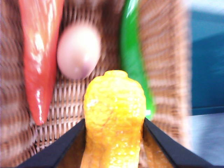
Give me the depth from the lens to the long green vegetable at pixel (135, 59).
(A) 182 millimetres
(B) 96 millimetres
A
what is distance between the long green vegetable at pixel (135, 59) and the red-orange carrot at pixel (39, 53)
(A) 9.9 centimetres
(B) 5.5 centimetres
A
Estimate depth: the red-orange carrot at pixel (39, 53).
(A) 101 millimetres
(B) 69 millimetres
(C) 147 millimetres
C
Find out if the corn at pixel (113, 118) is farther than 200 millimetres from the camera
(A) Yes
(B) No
B
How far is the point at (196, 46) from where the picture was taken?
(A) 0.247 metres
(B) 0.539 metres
A
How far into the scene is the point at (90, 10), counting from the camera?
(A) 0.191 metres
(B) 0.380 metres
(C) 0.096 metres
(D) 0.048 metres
A
